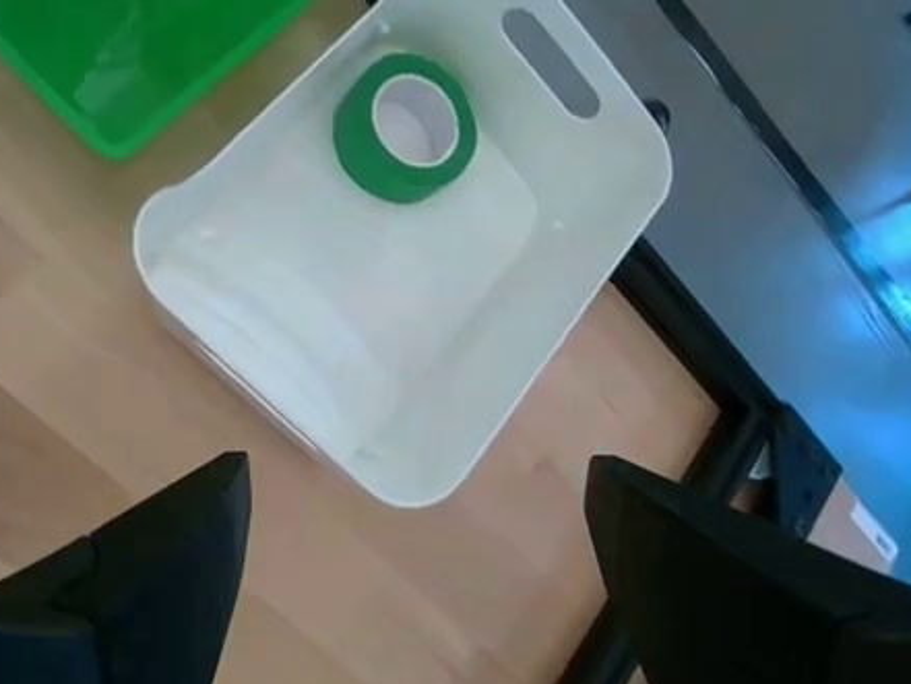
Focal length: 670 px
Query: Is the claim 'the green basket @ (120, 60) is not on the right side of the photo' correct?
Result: Yes.
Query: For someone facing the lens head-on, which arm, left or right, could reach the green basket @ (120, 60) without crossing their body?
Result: Right.
